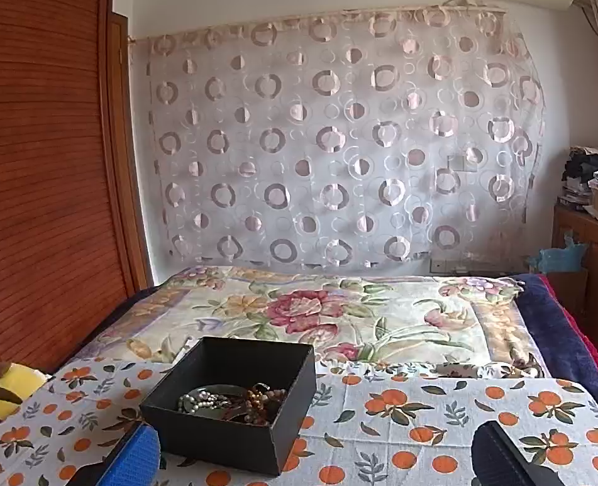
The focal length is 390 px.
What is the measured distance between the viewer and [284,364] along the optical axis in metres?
0.376

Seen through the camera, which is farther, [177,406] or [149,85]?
[149,85]

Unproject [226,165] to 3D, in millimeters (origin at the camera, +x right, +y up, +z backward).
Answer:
(-418, 463, -2212)

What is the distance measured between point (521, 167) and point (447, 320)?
1.298m

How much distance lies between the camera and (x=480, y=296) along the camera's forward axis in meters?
1.223

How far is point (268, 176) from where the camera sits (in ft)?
7.171

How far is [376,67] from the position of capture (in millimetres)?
1926

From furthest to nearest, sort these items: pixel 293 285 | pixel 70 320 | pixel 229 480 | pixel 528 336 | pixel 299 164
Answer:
1. pixel 299 164
2. pixel 293 285
3. pixel 70 320
4. pixel 528 336
5. pixel 229 480

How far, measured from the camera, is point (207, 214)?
2305 mm

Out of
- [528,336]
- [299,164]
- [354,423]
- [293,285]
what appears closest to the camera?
[354,423]

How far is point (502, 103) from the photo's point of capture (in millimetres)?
1816

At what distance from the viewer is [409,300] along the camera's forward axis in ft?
4.051

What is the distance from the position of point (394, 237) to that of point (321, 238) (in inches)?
16.39

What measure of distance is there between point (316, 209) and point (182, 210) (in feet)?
2.710

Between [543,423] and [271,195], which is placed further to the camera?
[271,195]

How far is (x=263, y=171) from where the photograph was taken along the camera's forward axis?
7.160 feet

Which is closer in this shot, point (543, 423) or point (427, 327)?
point (543, 423)

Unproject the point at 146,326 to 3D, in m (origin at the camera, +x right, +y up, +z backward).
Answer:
(-0.454, -0.233, -1.068)

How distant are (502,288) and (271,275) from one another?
2.912 ft

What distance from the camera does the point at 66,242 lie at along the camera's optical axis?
107.9 centimetres

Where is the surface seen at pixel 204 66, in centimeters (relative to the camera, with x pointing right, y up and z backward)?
(-55.7, 106.8, -208.7)

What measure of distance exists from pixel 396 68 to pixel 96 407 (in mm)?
2052

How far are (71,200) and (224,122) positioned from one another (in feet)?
3.996
